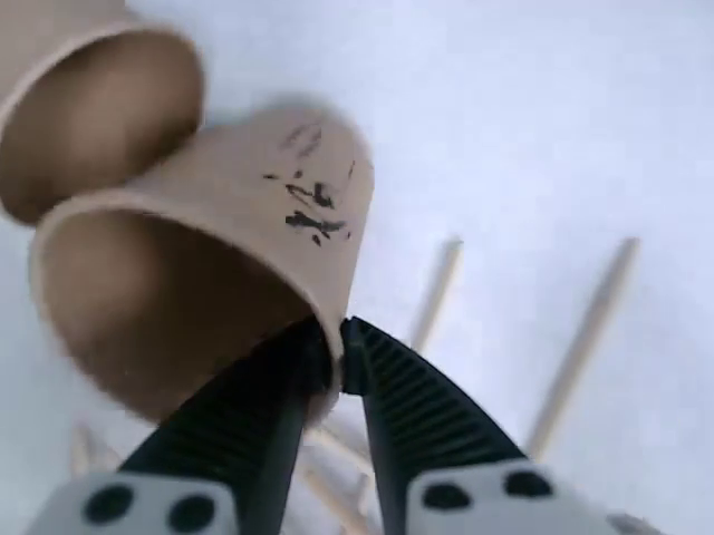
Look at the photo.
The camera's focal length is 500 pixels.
1. Which is the more faraway one, pixel (493, 388) or the marked cup near (258, 213)?
Pixel (493, 388) is more distant.
2. Which is the more faraway one, pixel (11, 439) or pixel (242, 26)?
Pixel (242, 26) is more distant.
3. Which is the more faraway one, pixel (166, 133) or pixel (543, 168)?
Pixel (543, 168) is more distant.
4. Need depth of pixel (675, 242) from the camera. Give it in centimetres.
Depth: 24.0cm.
5. What's the depth to pixel (620, 174) (centimetres)?
That's 24.1cm.
